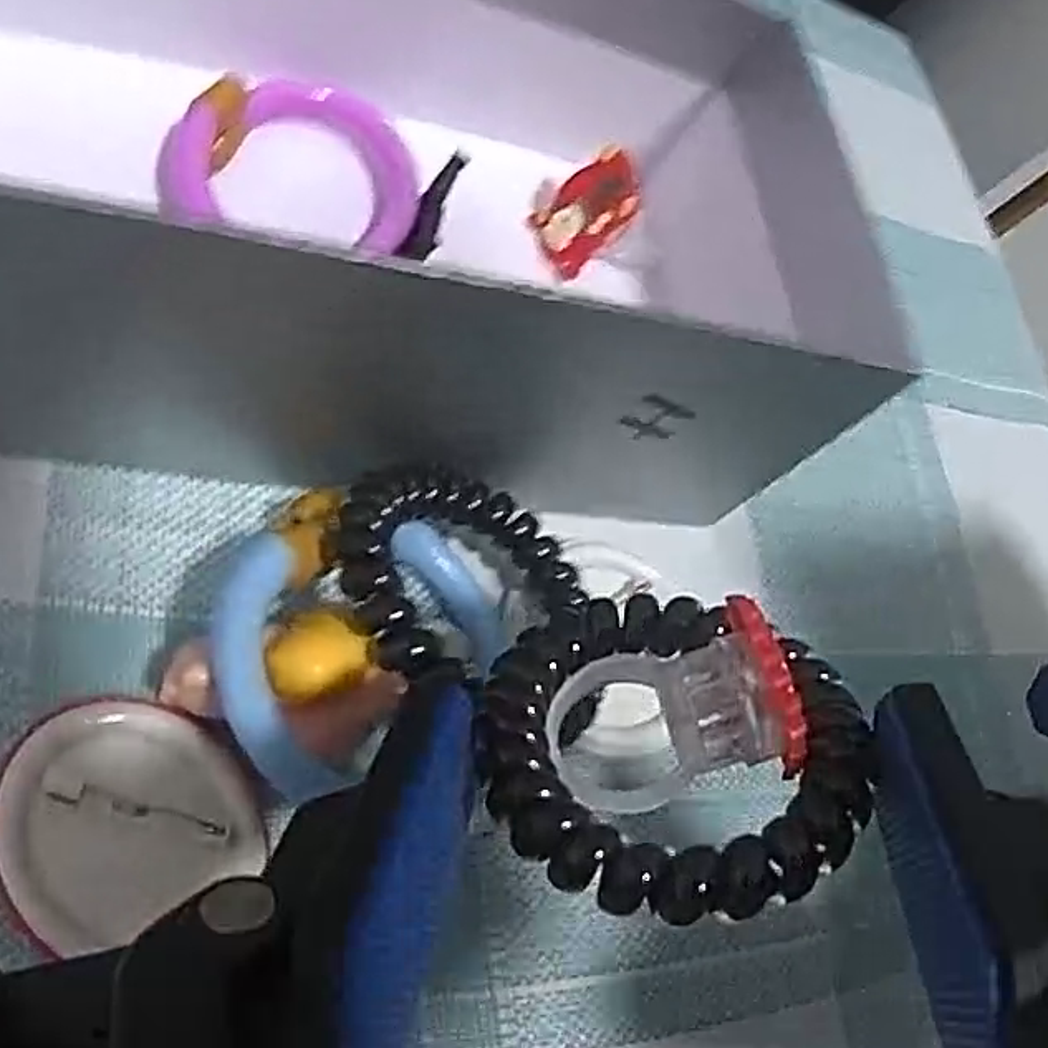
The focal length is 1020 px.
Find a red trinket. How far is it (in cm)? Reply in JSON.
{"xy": [588, 212], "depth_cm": 21.8}
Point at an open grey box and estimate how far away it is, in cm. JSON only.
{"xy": [274, 361], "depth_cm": 13.1}
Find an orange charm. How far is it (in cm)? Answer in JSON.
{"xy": [298, 659], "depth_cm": 12.8}
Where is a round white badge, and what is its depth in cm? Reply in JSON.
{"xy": [116, 825], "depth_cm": 12.2}
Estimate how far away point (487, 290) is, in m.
0.13
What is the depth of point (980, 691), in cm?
24.2
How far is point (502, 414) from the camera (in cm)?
15.5
